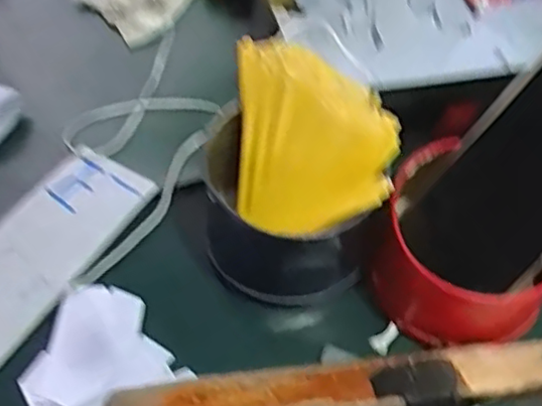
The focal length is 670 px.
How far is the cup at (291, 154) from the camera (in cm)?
37.5
